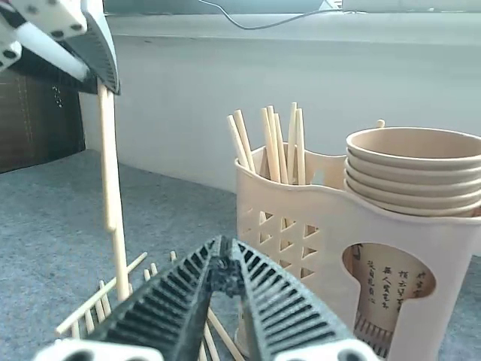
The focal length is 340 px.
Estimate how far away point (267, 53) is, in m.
0.484
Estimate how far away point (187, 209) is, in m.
0.512
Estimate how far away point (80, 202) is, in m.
0.518
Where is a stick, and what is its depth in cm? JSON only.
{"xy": [62, 327], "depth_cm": 28.5}
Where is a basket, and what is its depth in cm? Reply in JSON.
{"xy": [329, 221], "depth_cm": 19.6}
